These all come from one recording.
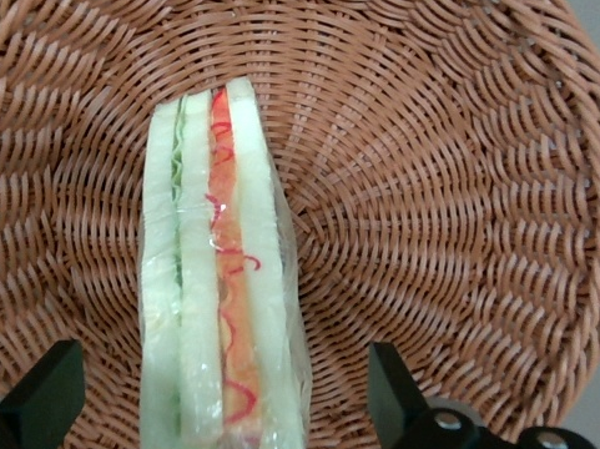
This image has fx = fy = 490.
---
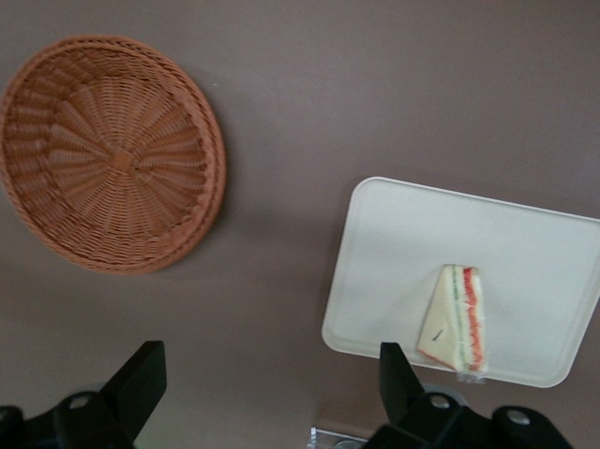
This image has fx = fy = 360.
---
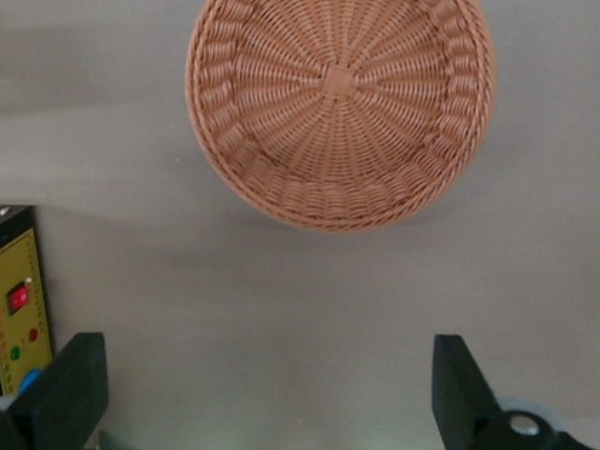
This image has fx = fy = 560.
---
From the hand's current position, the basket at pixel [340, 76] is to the right.
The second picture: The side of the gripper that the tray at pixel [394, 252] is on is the right.
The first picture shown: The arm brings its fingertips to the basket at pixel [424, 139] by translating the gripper 87 millimeters right, 67 millimeters up and 75 millimeters forward.
